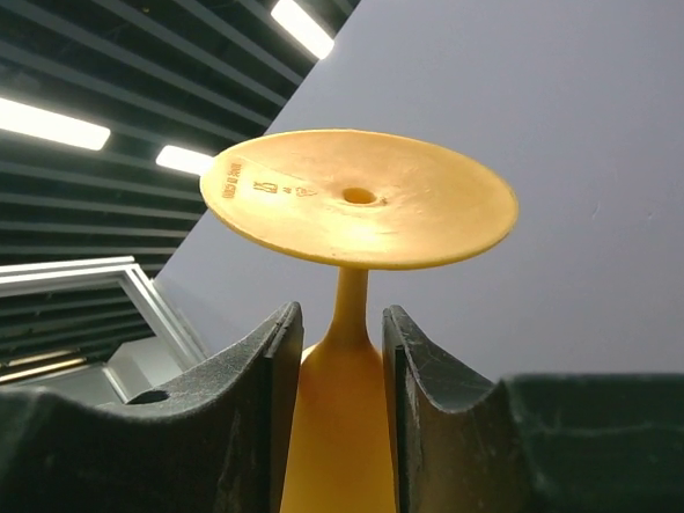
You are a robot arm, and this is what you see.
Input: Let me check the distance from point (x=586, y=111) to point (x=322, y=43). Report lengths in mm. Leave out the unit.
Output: 2189
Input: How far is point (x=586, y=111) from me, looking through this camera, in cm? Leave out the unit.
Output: 49.1
